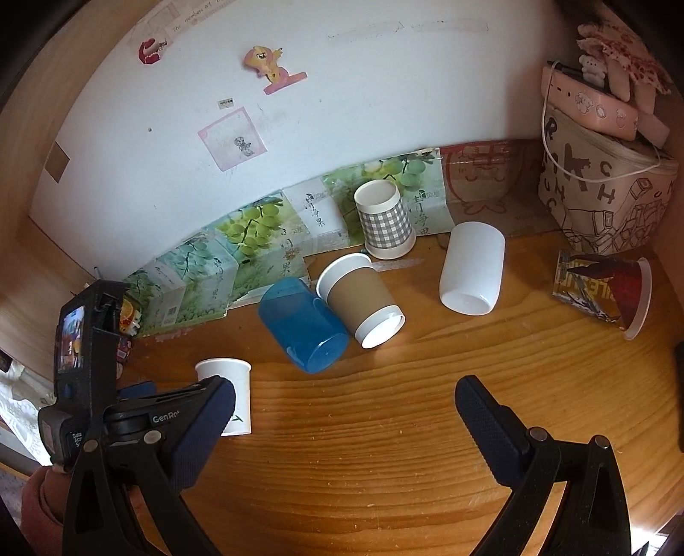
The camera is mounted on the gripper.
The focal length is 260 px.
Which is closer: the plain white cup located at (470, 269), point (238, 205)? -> the plain white cup located at (470, 269)
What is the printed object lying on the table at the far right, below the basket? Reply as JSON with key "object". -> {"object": "cup"}
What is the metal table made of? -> The table surface isn't metal; it looks like wood.
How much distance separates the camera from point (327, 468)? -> 23.3 cm
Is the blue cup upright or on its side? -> On its side
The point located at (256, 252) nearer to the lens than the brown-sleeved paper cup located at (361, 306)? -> no
